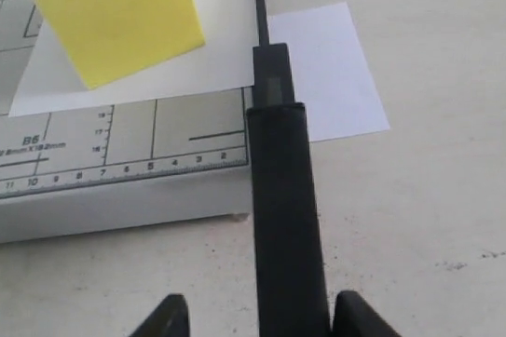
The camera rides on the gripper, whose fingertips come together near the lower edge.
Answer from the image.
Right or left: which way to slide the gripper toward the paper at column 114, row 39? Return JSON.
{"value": "left"}
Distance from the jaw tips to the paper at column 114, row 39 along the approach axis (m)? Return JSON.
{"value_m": 0.112}
